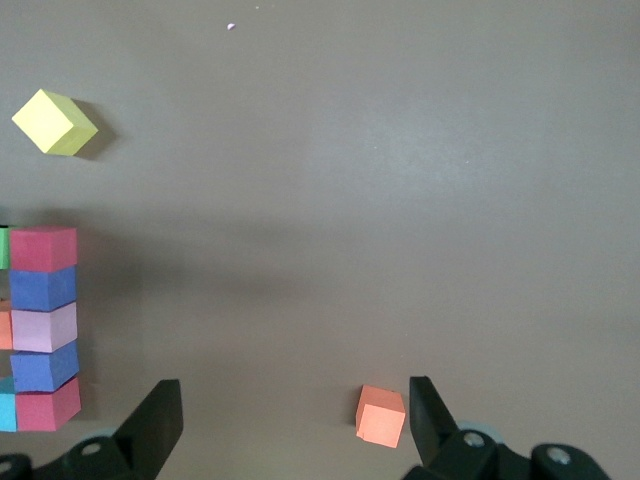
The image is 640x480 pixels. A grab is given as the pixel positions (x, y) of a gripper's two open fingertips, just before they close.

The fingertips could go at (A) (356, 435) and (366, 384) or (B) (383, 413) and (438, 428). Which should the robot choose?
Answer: A

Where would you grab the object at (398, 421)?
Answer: [[349, 413], [403, 429]]

